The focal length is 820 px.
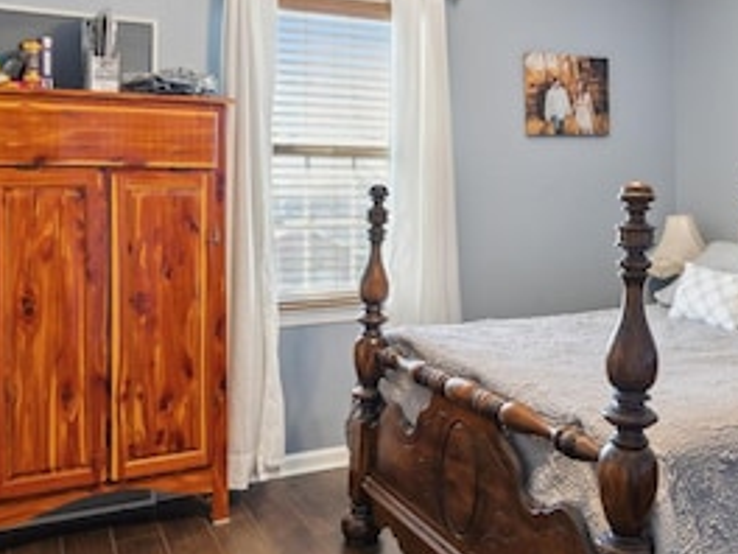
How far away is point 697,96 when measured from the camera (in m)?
4.45

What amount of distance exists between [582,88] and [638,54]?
0.47 meters

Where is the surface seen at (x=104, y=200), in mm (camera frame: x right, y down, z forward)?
(-938, -293, 3094)

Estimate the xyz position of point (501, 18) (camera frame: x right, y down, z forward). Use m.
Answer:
(0.71, -1.37, 4.15)

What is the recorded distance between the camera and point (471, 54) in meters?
4.10

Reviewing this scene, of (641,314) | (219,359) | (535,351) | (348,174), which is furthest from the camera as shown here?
(348,174)

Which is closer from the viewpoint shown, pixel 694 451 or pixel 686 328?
pixel 694 451

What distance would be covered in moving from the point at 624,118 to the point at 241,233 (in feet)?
7.66

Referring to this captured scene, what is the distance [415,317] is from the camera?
3957mm

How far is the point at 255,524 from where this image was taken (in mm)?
3359

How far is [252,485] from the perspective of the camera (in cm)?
376

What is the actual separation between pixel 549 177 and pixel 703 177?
94 cm

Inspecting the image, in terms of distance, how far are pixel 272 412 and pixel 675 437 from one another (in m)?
2.25

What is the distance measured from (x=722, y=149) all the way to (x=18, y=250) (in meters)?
3.50

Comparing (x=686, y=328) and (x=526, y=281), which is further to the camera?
(x=526, y=281)

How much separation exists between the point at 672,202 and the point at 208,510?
3.05 meters

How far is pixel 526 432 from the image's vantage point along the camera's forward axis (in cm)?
202

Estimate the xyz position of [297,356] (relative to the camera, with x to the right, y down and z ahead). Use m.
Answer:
(-0.31, 0.36, 3.91)

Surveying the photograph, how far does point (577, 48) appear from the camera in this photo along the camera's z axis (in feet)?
14.3

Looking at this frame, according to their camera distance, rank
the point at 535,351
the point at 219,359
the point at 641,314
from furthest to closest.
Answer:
1. the point at 219,359
2. the point at 535,351
3. the point at 641,314

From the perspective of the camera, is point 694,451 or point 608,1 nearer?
point 694,451

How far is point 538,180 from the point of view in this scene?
4340 mm

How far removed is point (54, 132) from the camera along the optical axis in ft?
9.85
